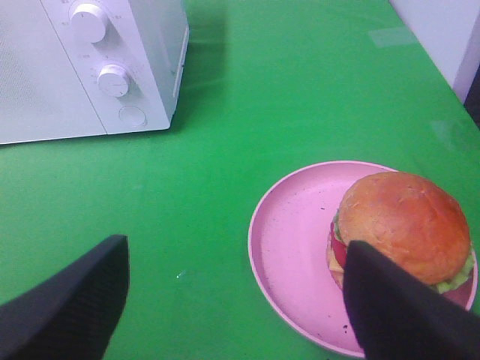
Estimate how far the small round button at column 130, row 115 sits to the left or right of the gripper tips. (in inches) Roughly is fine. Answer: Left: 5 in.
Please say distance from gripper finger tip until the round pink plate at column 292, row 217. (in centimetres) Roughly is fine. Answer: Roughly 30 cm.
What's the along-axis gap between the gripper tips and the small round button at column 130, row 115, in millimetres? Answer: Roughly 399 mm.
